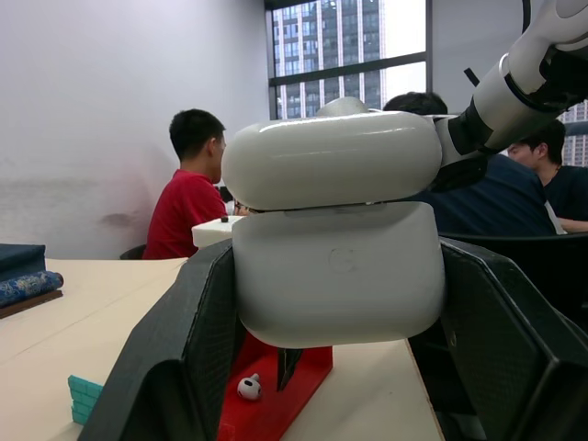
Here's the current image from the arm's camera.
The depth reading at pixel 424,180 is 8.3 centimeters.
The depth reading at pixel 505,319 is 6.3 centimeters.
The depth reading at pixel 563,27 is 23.0 centimeters.
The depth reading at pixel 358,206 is 8.8 centimeters.
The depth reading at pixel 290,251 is 8.6 centimeters.
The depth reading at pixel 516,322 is 6.1 centimeters.
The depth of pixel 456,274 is 8.3 centimeters.
